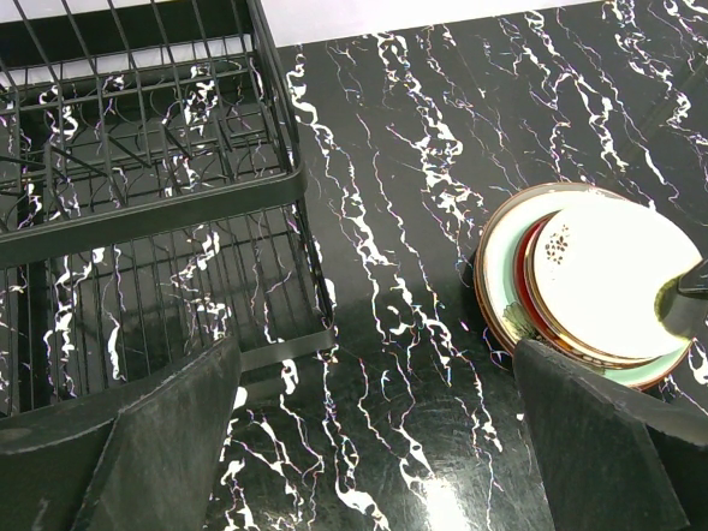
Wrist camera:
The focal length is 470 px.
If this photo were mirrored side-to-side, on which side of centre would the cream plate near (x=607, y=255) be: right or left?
left
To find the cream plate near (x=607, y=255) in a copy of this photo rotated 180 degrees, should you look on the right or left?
left
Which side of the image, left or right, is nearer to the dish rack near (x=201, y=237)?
left
